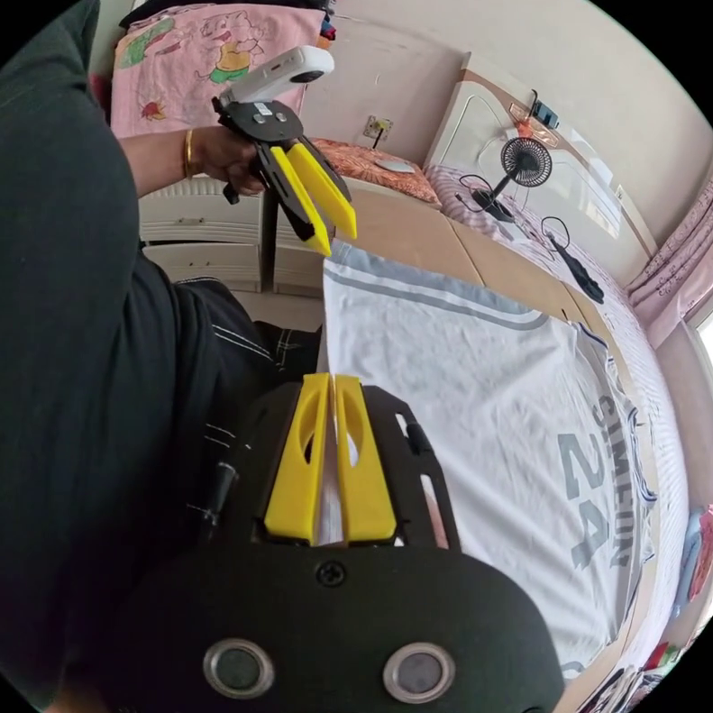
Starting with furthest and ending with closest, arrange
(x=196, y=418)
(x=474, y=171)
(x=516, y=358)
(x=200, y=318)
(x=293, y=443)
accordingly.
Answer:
(x=474, y=171) → (x=516, y=358) → (x=200, y=318) → (x=196, y=418) → (x=293, y=443)

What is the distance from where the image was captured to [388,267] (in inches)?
12.61

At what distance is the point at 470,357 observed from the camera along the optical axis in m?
0.276

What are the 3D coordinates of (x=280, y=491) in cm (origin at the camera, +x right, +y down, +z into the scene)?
(-2.1, 3.8, 6.3)

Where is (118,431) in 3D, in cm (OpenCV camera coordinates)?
(-10.6, 3.1, 7.8)

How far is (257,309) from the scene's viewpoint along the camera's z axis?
3.282 ft

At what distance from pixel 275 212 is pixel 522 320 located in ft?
2.660

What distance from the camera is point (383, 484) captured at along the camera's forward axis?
0.222 feet

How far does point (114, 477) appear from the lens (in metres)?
0.070

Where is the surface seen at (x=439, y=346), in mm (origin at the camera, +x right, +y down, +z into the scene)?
(90, -12, 270)

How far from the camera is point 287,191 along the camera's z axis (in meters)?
0.171

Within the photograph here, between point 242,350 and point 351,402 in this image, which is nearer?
point 351,402

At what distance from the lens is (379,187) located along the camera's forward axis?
0.665 m

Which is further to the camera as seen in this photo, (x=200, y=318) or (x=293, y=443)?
(x=200, y=318)

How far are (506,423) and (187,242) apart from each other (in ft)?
3.647

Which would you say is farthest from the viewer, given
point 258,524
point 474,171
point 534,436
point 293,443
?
point 474,171

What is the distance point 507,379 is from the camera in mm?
276

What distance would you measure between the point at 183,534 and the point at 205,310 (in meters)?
0.153

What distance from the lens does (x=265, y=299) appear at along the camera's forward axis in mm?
1036

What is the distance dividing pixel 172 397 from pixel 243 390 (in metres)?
0.056

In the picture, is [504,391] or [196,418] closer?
[196,418]

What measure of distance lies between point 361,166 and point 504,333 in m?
0.680

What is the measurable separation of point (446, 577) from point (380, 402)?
0.222ft
